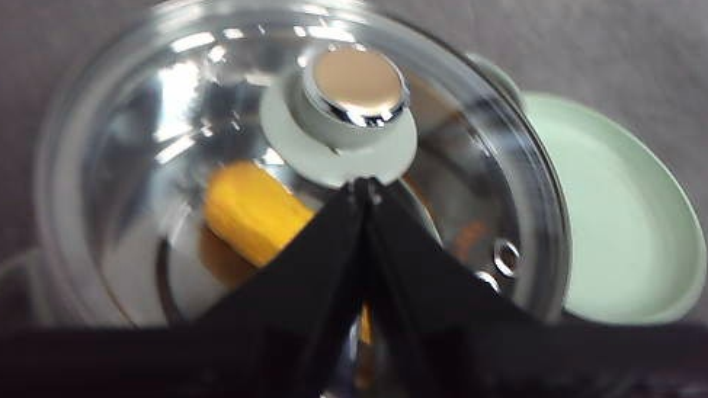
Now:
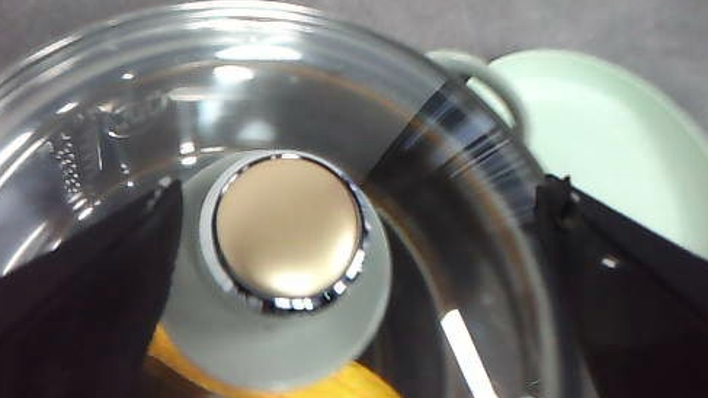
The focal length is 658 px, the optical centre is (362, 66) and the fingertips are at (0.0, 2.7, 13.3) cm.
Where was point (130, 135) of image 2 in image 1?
[221, 88]
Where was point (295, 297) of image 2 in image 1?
[359, 115]
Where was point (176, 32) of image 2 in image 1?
[267, 7]
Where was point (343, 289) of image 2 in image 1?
[388, 120]
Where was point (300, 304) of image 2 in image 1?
[361, 120]
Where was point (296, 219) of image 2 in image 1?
[361, 80]
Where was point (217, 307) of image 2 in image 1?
[302, 136]
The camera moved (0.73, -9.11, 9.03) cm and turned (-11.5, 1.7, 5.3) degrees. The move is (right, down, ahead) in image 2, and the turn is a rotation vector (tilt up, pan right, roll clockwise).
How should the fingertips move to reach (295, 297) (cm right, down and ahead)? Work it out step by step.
Same point in image 1: (359, 115)
Lens distortion: small
Without the rotation = (359, 115) rotated by (11.5, -1.7, -5.3) degrees = (338, -16)
Disparity in y = -16 - 297 = -313 px
Pixels from centre = -16 - 66 = -82 px
Depth = (focal length × move down - pixels from centre × move ahead) / disparity = (658 × (-9.11) - (-82) × 9.03) / (-313) = (-5994.38 - (-740.46)) / (-313) = -5253.92 / (-313) = 16.8 cm
Right of the camera = (x - centre x) × depth / focal length = (295 - 362) × 16.8 / 658 = -1.7 cm
Down from the camera = (y - centre y) × depth / focal length = (297 - 66) × 16.8 / 658 = 5.9 cm
Offset = (right, down, depth) - fingertips = (-1.7, 5.9, 16.8) - (0.0, 2.7, 13.3) = (-1.7, 3.2, 3.5) cm
Between the fingers? no
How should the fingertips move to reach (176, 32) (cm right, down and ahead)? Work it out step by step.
Same point in image 1: (267, 7)
Lens distortion: small
Without the rotation = (267, 7) rotated by (11.5, -1.7, -5.3) degrees = (231, -120)
Disparity in y = -120 - 32 = -152 px
Pixels from centre = -120 - 66 = -186 px
Depth = (focal length × move down - pixels from centre × move ahead) / disparity = (658 × (-9.11) - (-186) × 9.03) / (-152) = (-5994.38 - (-1679.58)) / (-152) = -4314.8 / (-152) = 28.4 cm
Right of the camera = (x - centre x) × depth / focal length = (176 - 362) × 28.4 / 658 = -8.0 cm
Down from the camera = (y - centre y) × depth / focal length = (32 - 66) × 28.4 / 658 = -1.5 cm
Offset = (right, down, depth) - fingertips = (-8.0, -1.5, 28.4) - (0.0, 2.7, 13.3) = (-8.0, -4.2, 15.1) cm
Between the fingers? no
